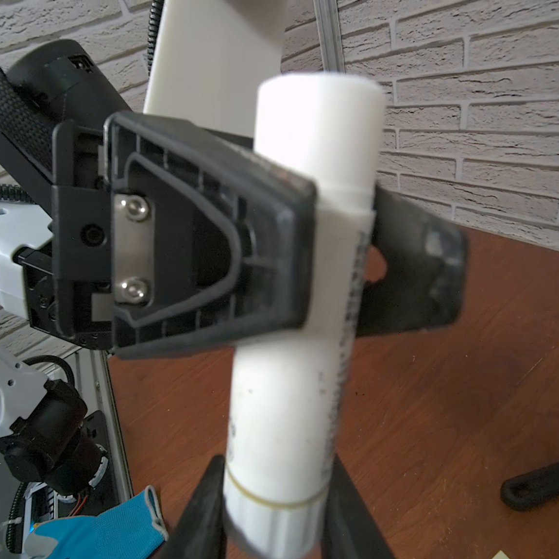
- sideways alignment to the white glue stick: right 8 mm
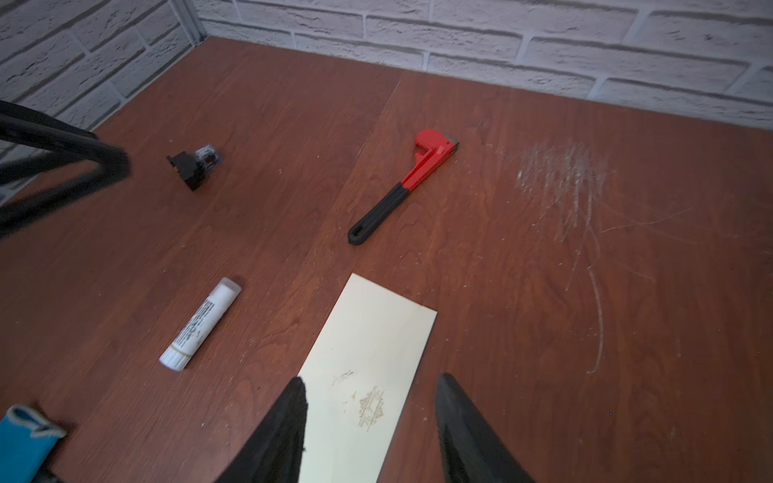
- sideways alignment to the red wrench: right 104 mm
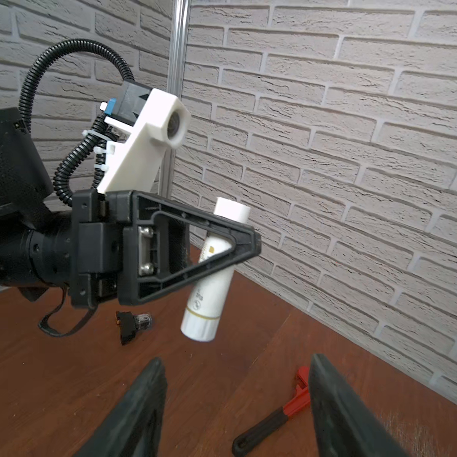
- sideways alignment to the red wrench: right 25 mm
